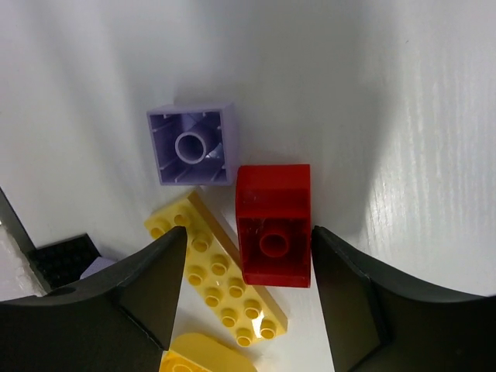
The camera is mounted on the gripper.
Operator: Seen from the camera, in which direction would pushing the red brick at x=273, y=225 sideways first bring it nearer to the lilac brick at x=192, y=145: left or right?
Robot: left
Operator: If this photo were rotated 180 degrees, which side of the lilac brick at x=192, y=145 would the red brick at x=273, y=225 be on: left or right?
Robot: left
